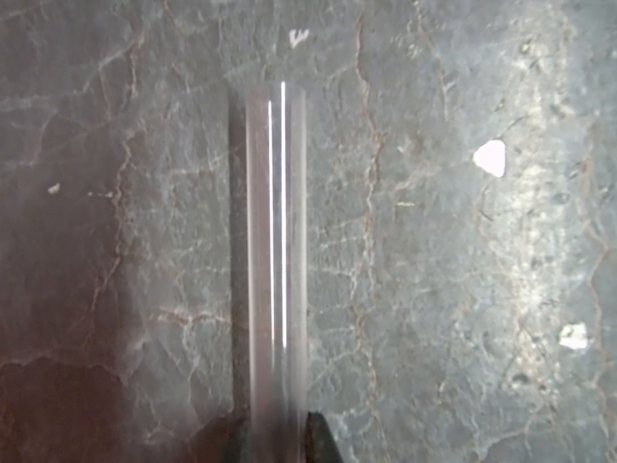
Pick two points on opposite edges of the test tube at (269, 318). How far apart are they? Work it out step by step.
True span ≈ 1.6 cm
Opposite edges: (249, 318), (306, 318)
Span in the image = 306 − 249 = 57 px
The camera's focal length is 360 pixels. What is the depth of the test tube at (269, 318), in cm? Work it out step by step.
Depth = focal length × true span / span in the image = 360 × 1.6 / 57 = 10.1 cm
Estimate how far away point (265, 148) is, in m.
0.101
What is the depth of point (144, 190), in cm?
10.4
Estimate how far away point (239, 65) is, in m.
0.101
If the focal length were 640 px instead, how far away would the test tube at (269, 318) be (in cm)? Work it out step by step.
Depth = focal length × true span / span in the image = 640 × 1.6 / 57 = 18.0 cm
